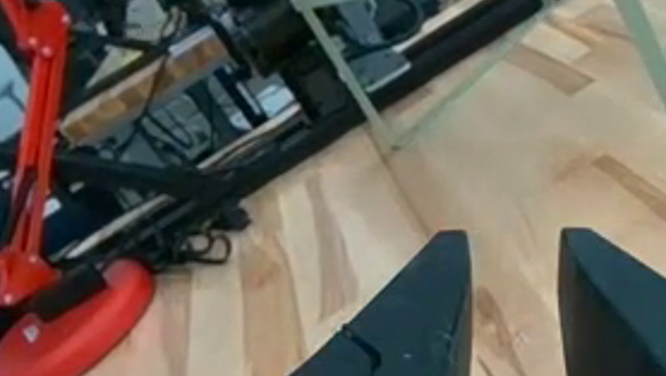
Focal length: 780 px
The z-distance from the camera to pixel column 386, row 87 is 34 inches.
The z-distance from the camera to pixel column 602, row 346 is 3 inches.
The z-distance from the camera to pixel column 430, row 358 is 3 inches.
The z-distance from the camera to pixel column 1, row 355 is 30 inches.
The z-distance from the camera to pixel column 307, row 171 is 35 inches.
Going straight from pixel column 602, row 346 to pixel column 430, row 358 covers 1 inch.
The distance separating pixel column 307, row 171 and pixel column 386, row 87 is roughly 5 inches.
